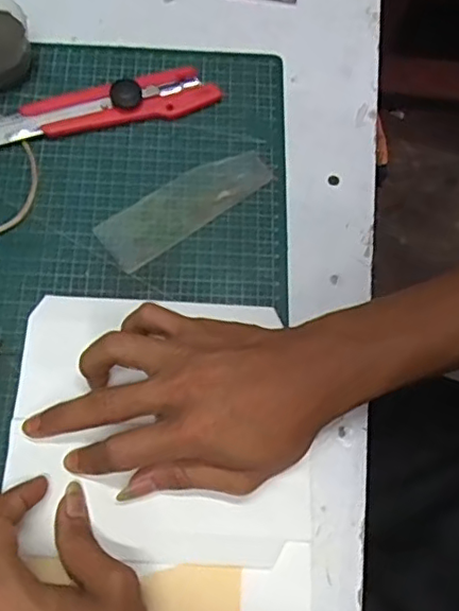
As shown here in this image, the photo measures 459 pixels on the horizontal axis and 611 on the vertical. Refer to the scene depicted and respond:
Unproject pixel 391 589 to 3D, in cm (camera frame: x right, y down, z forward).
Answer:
(11.6, 20.3, 43.5)

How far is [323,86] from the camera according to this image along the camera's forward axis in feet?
1.534

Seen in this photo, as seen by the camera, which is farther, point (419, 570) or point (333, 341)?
point (419, 570)

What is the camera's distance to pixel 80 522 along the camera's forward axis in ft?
1.069

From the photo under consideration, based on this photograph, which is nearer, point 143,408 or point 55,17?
point 143,408

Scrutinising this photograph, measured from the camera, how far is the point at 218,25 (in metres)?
0.482

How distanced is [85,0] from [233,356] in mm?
329

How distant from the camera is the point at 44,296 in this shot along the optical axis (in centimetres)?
38.7

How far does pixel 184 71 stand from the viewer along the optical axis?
445 mm

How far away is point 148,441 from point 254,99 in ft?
0.888

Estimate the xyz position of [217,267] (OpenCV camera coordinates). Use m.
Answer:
(-0.008, -0.025, 0.402)

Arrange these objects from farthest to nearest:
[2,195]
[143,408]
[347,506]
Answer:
1. [2,195]
2. [347,506]
3. [143,408]

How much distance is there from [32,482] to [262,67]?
13.24 inches

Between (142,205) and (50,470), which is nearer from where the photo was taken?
(50,470)

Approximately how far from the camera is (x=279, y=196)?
426 mm

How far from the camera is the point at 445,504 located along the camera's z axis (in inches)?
17.65

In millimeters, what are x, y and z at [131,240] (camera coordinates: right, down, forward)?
(-65, -43, 405)

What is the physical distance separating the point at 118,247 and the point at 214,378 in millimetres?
128

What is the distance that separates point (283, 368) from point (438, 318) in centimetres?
9.0

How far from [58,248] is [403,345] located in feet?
0.735

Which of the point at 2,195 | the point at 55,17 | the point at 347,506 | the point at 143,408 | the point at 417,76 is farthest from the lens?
the point at 417,76

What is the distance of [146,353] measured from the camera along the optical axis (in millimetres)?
330

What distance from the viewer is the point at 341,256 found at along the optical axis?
0.411 m
